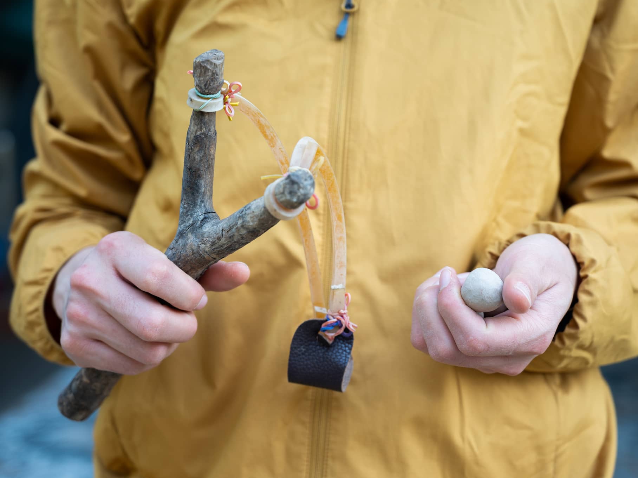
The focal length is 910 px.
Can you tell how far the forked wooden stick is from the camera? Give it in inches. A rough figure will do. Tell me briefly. The depth is 21 in.
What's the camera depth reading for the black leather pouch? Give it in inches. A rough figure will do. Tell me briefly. It's roughly 22 in from the lens.
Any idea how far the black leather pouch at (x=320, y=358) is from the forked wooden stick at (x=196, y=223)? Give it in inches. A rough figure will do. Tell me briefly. Somewhere around 5 in.
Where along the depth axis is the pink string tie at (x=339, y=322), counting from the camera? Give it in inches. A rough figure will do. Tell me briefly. 23 in, roughly.
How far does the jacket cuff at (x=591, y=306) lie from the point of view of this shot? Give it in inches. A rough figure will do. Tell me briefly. Depth: 23 in.
